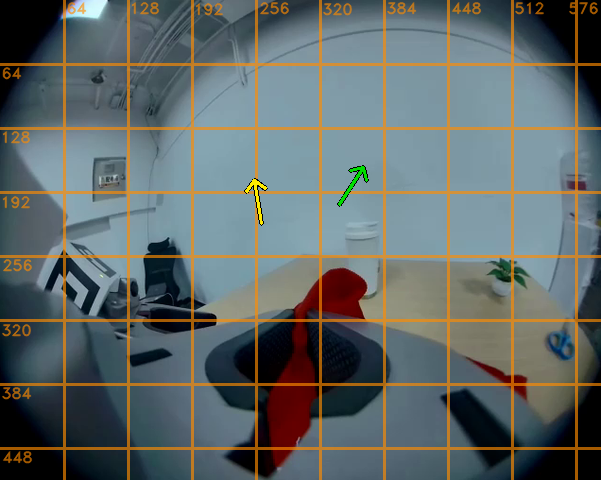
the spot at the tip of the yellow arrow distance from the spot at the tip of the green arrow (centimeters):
62
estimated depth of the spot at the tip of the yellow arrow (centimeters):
83
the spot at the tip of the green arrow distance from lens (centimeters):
59
